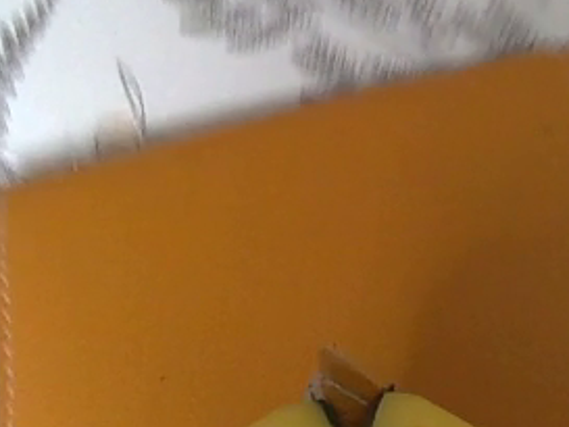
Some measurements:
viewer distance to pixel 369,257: 13.9 cm
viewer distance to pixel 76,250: 15.1 cm
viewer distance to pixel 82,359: 15.0 cm
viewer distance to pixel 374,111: 14.3 cm
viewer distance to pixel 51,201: 15.2 cm
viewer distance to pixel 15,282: 15.3 cm
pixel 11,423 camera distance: 15.2 cm
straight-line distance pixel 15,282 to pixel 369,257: 6.5 cm
